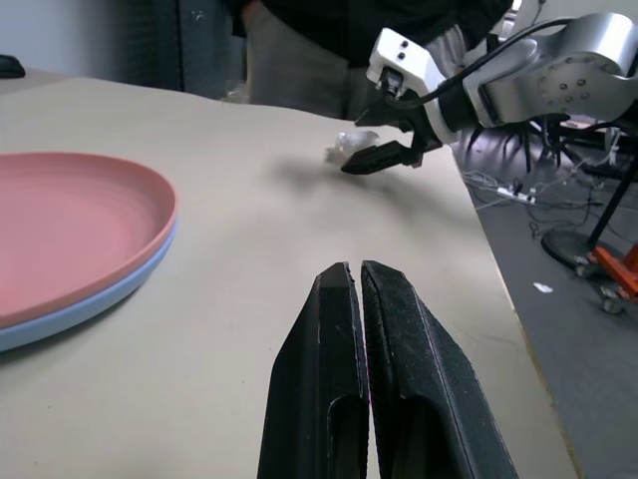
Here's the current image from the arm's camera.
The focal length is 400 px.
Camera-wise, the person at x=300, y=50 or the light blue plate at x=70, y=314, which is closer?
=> the light blue plate
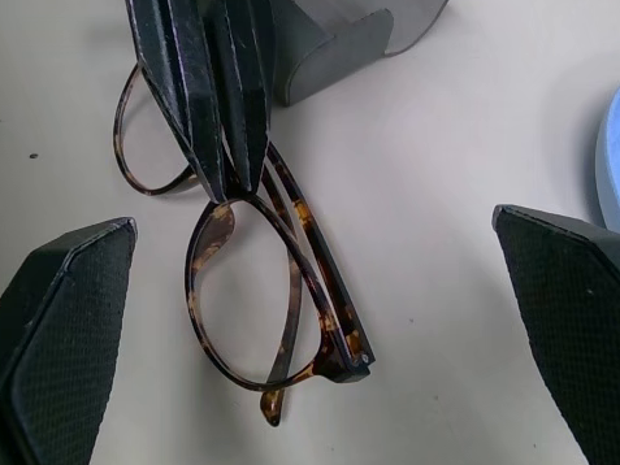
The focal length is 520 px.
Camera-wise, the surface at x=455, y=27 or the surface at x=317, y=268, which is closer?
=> the surface at x=317, y=268
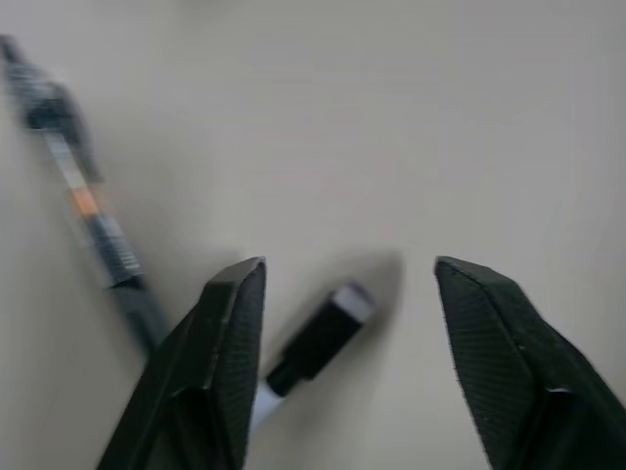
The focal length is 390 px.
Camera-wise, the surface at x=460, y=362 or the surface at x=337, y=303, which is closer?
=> the surface at x=460, y=362
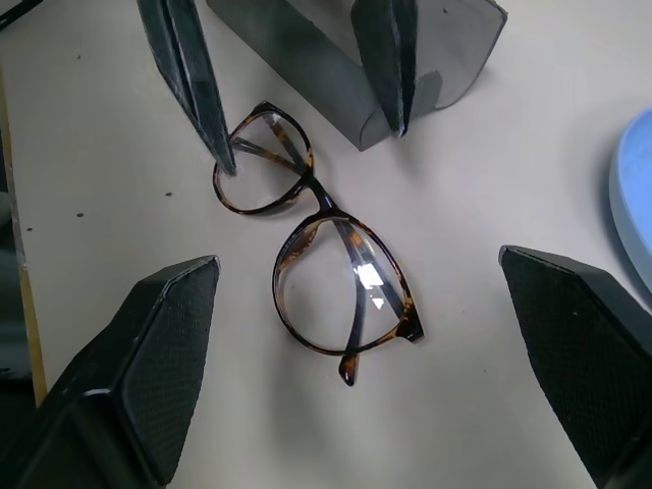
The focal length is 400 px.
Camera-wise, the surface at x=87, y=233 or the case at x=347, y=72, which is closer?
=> the surface at x=87, y=233
